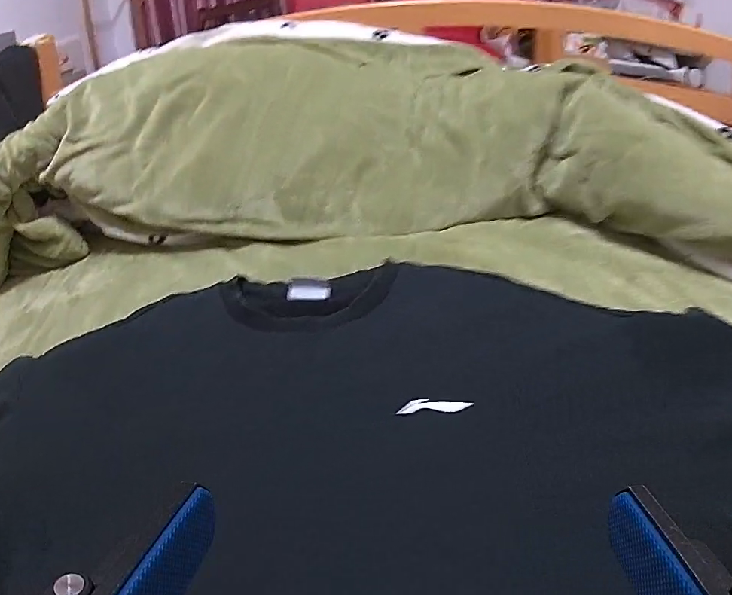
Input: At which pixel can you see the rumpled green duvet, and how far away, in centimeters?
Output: (x=366, y=143), 55.1 centimetres
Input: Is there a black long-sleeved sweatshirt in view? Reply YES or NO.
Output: YES
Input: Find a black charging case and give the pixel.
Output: I don't see any black charging case in this image.
